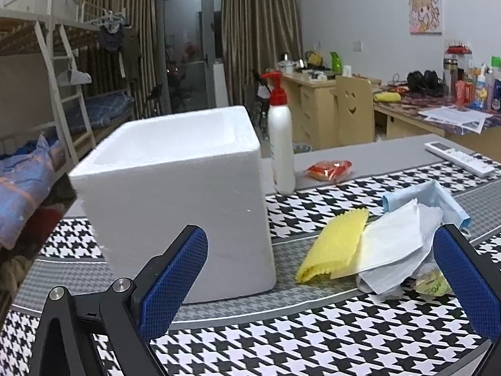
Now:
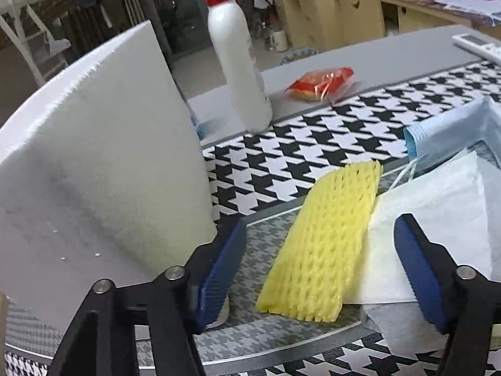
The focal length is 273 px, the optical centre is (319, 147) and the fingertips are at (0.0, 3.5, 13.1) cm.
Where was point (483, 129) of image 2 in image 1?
[432, 200]
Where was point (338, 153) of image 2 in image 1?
[340, 210]
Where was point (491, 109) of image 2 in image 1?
[437, 187]
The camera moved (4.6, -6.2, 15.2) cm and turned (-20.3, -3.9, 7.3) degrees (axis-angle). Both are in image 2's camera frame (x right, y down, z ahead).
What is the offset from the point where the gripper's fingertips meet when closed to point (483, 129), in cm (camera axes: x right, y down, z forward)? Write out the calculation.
Same point in image 1: (432, 200)
Lens distortion: too large to triangulate
Estimated depth ≈ 21.0 cm
Right of the camera ≈ 14.6 cm
Down from the camera ≈ -1.6 cm
Offset = (right, down, depth) - fingertips = (14.6, -1.6, 21.0) - (0.0, 3.5, 13.1) = (14.6, -5.1, 7.9) cm
If I closed now, would that point be between the fingertips? no
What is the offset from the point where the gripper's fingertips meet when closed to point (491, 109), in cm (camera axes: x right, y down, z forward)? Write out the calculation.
Same point in image 1: (437, 187)
Lens distortion: too large to triangulate
Estimated depth ≈ 19.2 cm
Right of the camera ≈ 14.3 cm
Down from the camera ≈ -3.1 cm
Offset = (right, down, depth) - fingertips = (14.3, -3.1, 19.2) - (0.0, 3.5, 13.1) = (14.3, -6.6, 6.1) cm
If I closed now, would that point be between the fingertips? no
